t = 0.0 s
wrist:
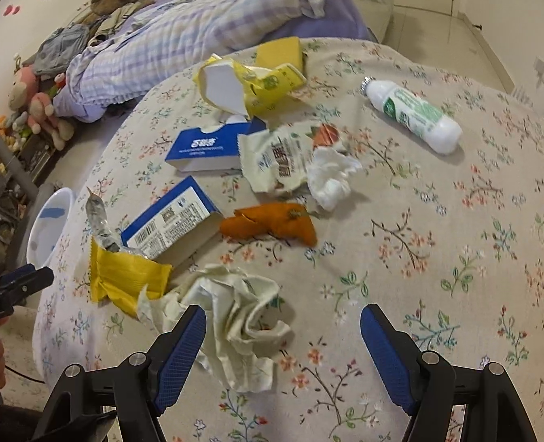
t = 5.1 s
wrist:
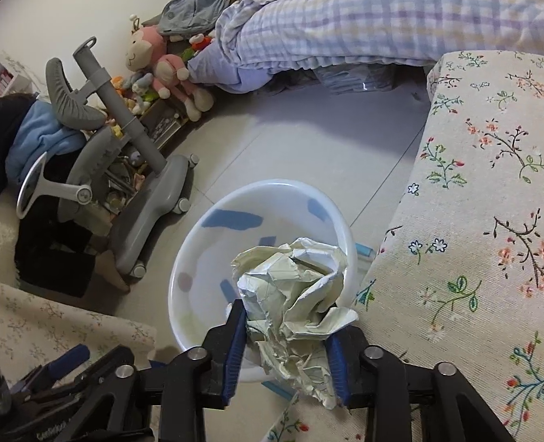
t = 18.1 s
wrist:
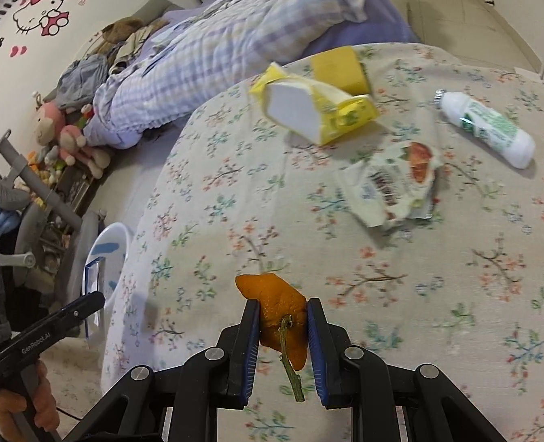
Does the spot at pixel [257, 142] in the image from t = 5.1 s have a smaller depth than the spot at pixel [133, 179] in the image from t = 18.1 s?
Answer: Yes.
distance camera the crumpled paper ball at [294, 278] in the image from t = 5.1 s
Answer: 4.0 inches.
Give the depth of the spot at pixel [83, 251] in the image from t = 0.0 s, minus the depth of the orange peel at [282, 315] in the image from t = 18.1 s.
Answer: 5.7 inches.
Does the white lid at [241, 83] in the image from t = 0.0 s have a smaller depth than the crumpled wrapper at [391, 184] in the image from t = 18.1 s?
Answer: No.
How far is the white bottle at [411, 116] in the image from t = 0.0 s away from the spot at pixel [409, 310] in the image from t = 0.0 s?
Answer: 6.8 inches.
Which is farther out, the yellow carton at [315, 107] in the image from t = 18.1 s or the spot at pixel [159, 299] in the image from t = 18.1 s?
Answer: The spot at pixel [159, 299] in the image from t = 18.1 s.
